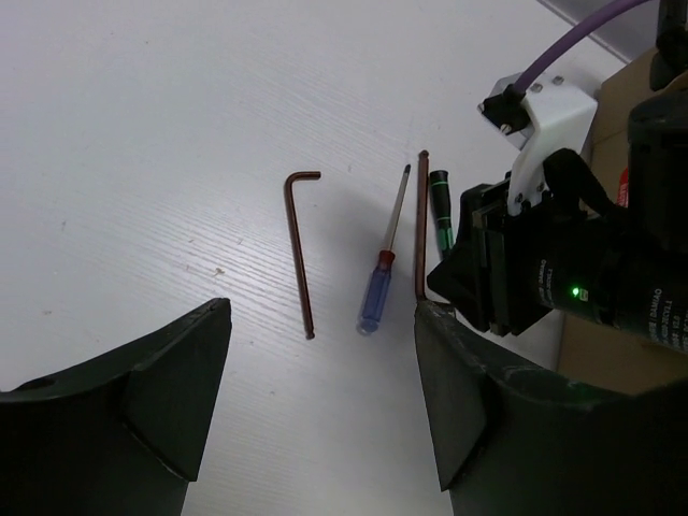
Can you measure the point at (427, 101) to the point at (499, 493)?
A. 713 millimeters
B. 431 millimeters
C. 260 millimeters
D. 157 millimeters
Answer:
B
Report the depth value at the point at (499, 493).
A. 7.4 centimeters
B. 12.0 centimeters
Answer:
A
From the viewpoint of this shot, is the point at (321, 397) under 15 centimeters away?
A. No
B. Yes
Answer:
A
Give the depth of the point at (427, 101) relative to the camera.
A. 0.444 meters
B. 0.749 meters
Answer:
A
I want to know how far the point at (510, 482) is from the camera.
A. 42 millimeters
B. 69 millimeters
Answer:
B
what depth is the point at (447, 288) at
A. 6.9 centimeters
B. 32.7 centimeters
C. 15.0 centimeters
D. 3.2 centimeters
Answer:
B
